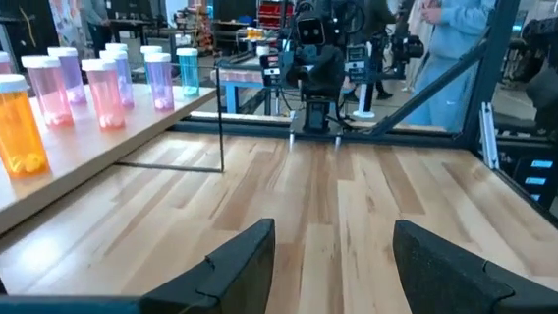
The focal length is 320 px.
Determine how far the end effector tips are from the orange bottle at pixel x=18, y=136. (Unit: cm)
22.5 cm
From where this photo was taken, how far away is the pink bottle at pixel x=100, y=68 in cm?
28.6 cm
How far do you have to raise or lower the gripper, in its own frame, to point straight at the pink bottle at pixel x=100, y=68 in cm?
5.3 cm up
How far do the fingertips need to slide left or right to match up with the pink bottle at pixel x=100, y=68 in cm?
20.2 cm left
